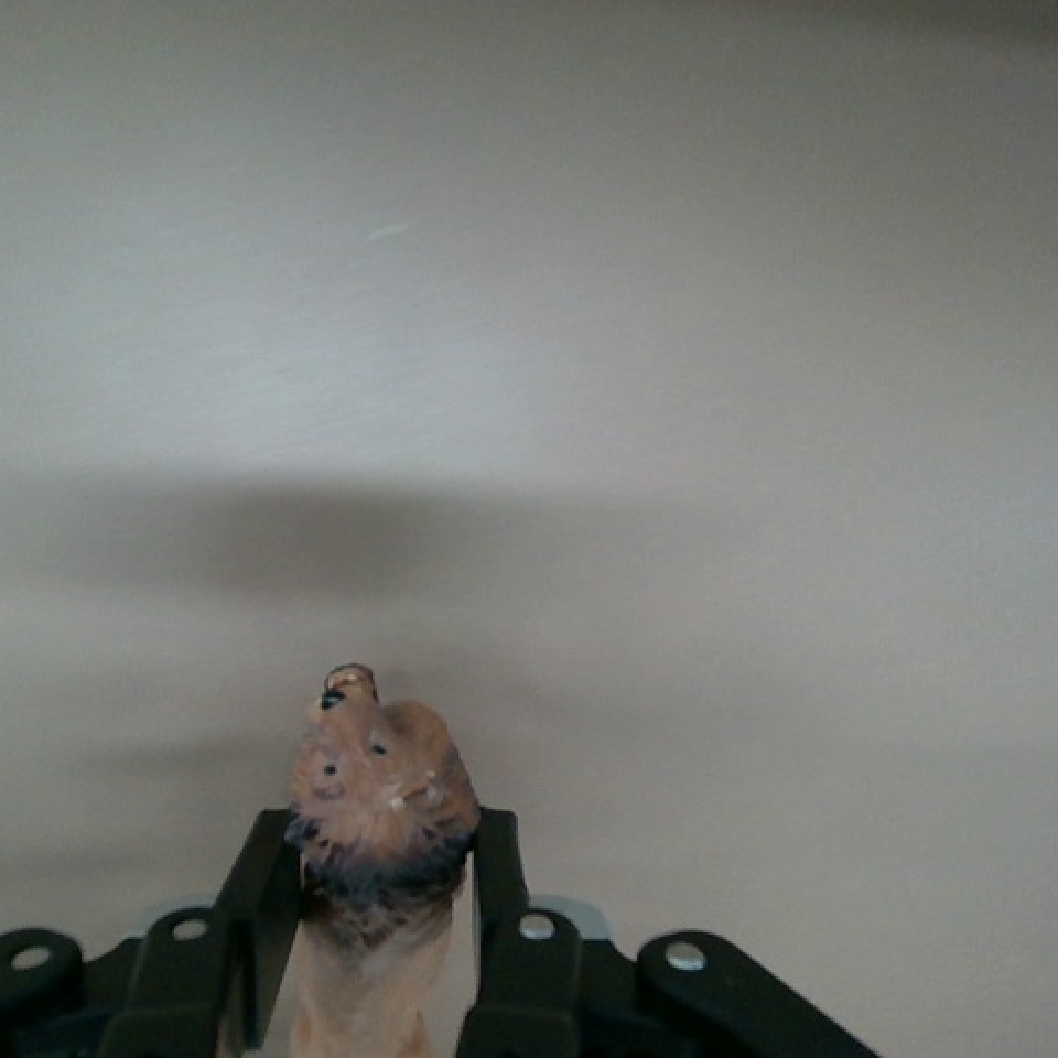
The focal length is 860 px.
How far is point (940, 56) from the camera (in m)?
0.24
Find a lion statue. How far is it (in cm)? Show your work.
Position in the image: (380, 801)
Endpoints: (300, 861), (466, 861)
Apparent size = 466 − 300 = 166 px
Physical size ≈ 2.7 cm
Distance from the camera = focal length × physical size / apparent size = 860 × 2.7 / 166 = 14.0 cm
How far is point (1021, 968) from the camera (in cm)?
27.7
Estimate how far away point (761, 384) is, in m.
0.25
